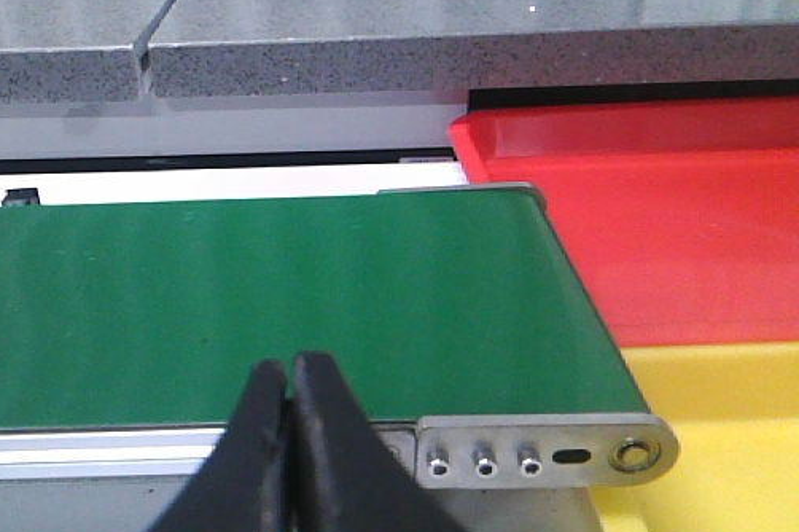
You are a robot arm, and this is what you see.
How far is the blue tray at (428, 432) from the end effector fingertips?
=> I don't see a blue tray.
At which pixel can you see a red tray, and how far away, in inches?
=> (639, 225), 18.7 inches
